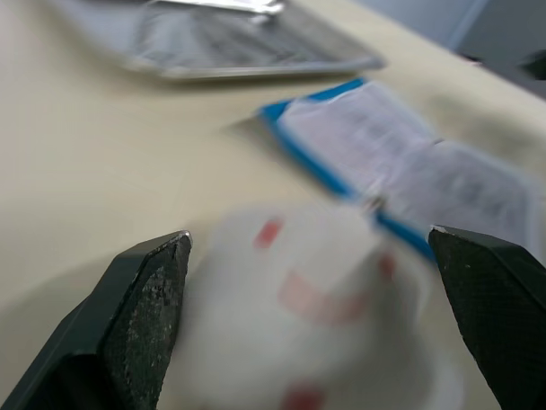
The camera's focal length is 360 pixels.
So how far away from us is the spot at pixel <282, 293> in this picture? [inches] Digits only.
3.7
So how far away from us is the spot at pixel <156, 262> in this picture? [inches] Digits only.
3.0
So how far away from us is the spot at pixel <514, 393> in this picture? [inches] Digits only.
2.6
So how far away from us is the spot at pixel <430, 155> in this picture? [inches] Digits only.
10.2
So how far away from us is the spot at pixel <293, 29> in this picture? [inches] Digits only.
16.5
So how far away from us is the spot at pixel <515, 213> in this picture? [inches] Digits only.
9.1
